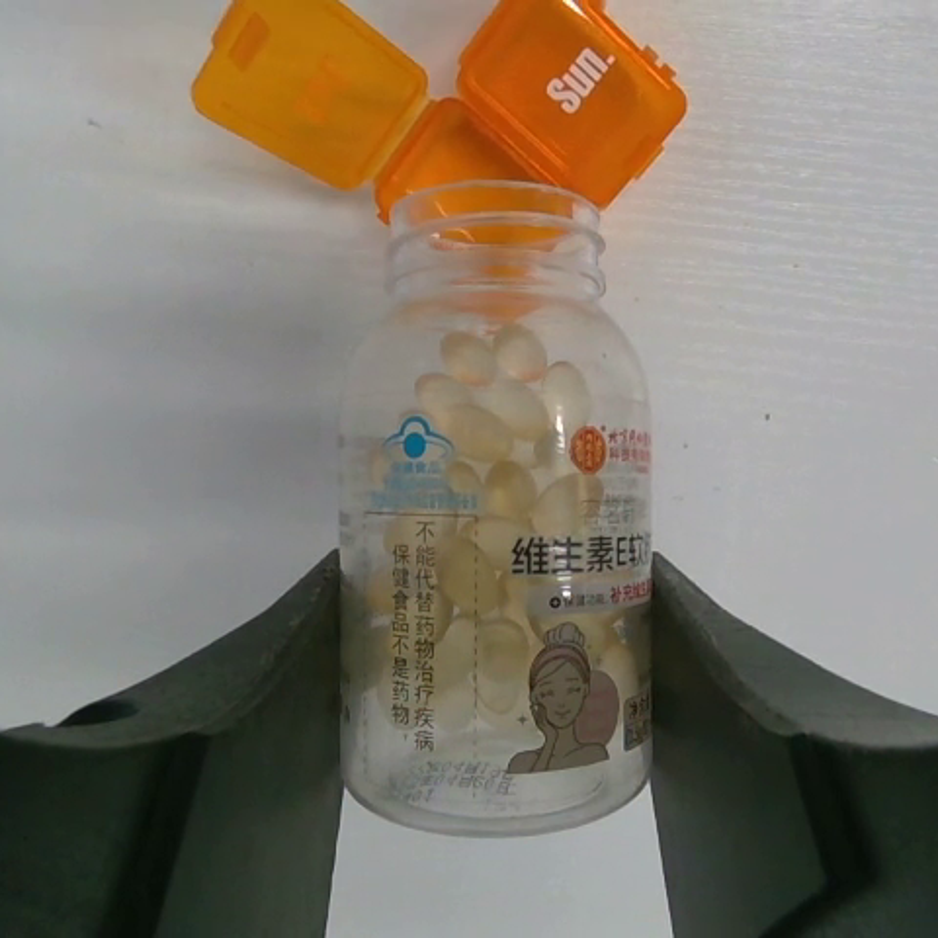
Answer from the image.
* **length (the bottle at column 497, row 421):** 0.096 metres.
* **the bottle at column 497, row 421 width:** 0.049 metres.
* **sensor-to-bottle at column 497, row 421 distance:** 0.111 metres.
